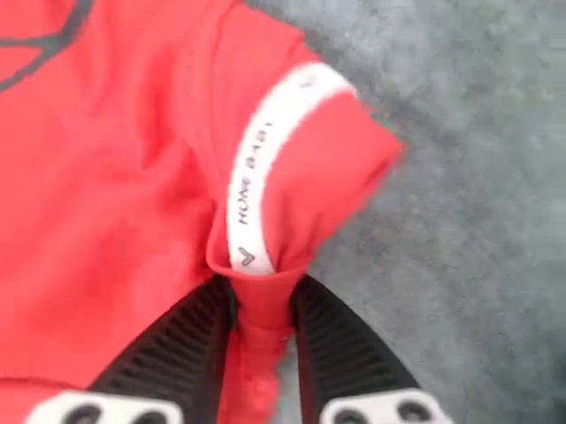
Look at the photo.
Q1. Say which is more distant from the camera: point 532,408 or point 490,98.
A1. The farther one is point 532,408.

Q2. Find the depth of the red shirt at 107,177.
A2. Estimated at 4.9 inches.

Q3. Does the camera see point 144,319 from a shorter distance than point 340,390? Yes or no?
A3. No

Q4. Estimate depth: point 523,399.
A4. About 5.8 inches from the camera.

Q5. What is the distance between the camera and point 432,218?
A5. Around 5.1 inches.

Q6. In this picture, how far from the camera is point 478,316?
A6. That's 5.5 inches.

